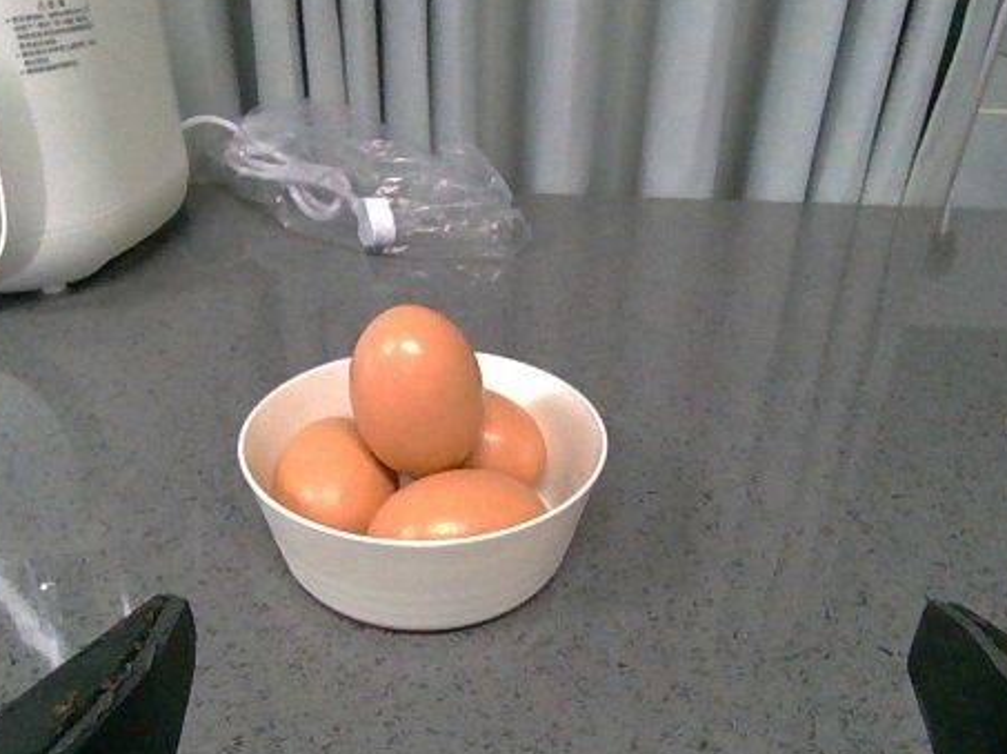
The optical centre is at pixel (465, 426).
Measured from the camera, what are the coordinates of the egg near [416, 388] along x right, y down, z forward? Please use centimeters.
-1.5, -1.2, 26.4

